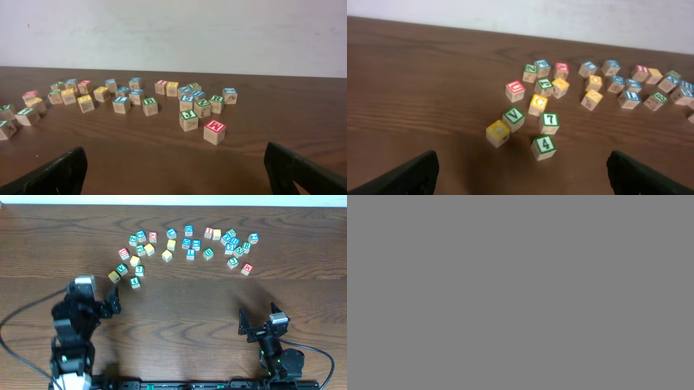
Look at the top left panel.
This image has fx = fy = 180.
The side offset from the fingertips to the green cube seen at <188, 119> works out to 3cm right.
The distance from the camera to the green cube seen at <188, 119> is 35cm.
